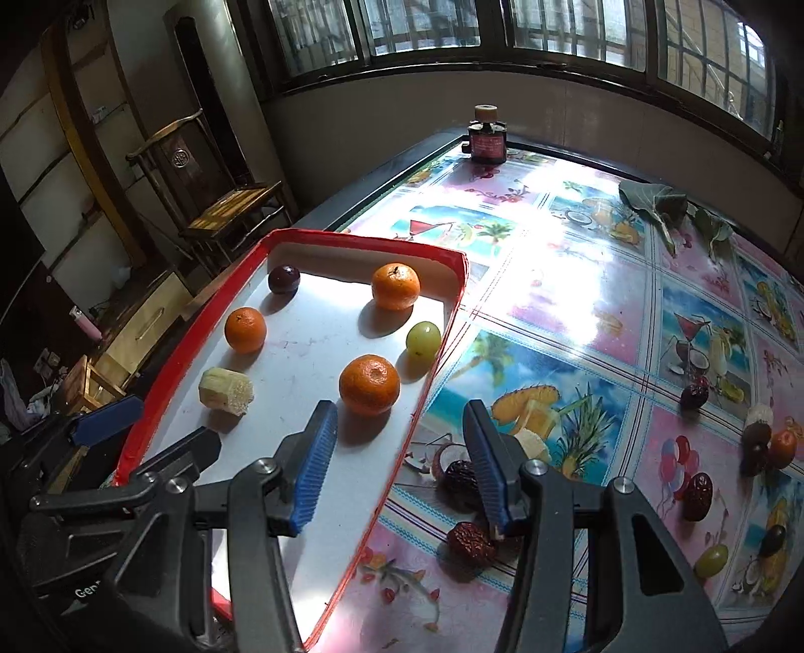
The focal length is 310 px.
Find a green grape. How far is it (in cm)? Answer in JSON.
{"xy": [422, 341], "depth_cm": 20.3}
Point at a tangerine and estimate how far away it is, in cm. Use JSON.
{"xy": [370, 386], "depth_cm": 17.5}
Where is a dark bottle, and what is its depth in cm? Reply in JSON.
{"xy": [487, 132], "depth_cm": 36.6}
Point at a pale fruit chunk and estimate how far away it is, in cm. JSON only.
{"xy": [227, 391], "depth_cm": 18.7}
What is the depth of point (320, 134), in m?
1.393
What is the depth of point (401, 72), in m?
0.953
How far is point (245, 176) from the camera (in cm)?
141.5
